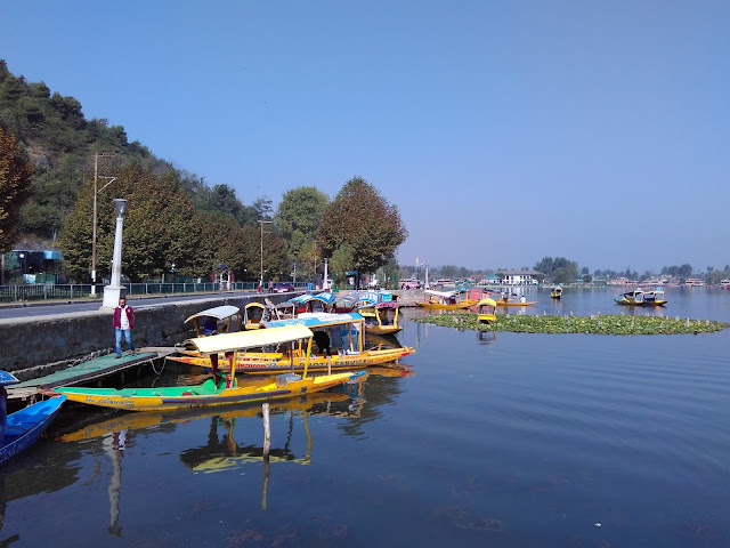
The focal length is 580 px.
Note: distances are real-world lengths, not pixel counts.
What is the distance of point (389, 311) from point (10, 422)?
3124 centimetres

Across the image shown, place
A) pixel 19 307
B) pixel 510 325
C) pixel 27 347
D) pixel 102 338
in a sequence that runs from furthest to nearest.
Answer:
pixel 510 325, pixel 19 307, pixel 102 338, pixel 27 347

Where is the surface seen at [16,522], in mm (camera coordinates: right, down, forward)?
(-5962, 4245, 9977)

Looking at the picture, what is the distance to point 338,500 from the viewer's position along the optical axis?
1123cm

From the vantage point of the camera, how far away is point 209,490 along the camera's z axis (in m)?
11.7

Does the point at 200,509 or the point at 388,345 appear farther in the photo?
the point at 388,345

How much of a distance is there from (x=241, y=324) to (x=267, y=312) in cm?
286

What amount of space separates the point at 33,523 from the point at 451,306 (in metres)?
62.6

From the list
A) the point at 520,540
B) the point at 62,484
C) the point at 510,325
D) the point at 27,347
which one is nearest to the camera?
the point at 520,540

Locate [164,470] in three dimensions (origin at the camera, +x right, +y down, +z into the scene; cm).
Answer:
(-434, 427, 1264)

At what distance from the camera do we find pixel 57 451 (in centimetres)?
1351

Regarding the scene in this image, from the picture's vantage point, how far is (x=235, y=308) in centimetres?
2636

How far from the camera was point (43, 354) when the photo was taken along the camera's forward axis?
17.4 meters

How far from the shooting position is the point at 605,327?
4541cm

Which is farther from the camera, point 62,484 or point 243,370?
point 243,370

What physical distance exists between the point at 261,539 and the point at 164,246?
46344 mm

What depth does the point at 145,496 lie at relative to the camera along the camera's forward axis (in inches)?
444

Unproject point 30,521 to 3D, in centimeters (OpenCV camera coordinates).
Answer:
(-576, 425, 1003)

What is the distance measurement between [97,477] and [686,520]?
37.9 ft

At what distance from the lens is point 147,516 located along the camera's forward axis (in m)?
10.4

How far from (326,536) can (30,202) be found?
2853 inches

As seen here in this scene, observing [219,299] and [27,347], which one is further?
[219,299]

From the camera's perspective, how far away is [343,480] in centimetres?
1231
